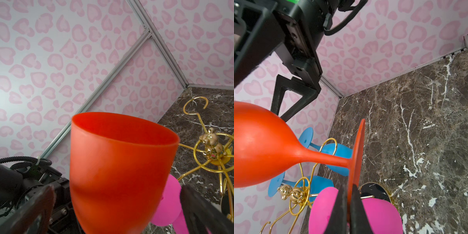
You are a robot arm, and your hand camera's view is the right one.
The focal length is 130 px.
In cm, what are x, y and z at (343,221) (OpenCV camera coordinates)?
(-0.4, 4.7, 6.3)

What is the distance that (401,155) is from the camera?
0.476 meters

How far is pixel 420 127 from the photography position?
1.581ft

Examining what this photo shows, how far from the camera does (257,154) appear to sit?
0.106 meters

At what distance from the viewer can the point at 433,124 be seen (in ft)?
1.503

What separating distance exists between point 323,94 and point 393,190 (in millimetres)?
681

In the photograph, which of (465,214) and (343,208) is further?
(465,214)

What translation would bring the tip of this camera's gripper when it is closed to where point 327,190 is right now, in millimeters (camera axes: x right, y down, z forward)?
(-34, 58, 112)

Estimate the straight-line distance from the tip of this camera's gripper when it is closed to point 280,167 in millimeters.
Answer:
64

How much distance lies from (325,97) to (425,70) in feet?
1.980

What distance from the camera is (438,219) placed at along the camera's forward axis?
0.339 metres

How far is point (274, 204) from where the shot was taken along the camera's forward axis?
580 millimetres

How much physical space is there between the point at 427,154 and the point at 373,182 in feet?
0.651

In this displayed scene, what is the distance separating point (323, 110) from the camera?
2.875 feet

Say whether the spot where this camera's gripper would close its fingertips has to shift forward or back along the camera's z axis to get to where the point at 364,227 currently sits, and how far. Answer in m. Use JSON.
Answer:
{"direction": "back", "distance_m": 0.035}

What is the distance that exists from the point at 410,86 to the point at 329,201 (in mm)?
560

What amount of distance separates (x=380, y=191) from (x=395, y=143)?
0.171 metres

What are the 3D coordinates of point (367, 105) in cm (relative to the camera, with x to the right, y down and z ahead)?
(8.8, -5.7, 72.5)

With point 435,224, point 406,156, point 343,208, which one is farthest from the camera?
point 406,156

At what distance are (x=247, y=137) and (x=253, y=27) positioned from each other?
7.7cm

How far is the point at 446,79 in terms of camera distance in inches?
19.90

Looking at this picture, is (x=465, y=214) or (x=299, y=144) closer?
(x=299, y=144)

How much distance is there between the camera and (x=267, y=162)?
4.33 inches

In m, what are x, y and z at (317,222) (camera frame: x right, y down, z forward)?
(-0.050, 0.146, 0.193)

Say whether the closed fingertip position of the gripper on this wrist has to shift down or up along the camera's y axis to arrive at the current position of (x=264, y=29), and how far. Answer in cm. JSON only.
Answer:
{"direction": "up", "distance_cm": 10.5}

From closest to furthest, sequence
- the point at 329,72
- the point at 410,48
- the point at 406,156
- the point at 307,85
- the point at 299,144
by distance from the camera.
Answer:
the point at 299,144 → the point at 307,85 → the point at 406,156 → the point at 410,48 → the point at 329,72

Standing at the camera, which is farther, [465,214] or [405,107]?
[405,107]
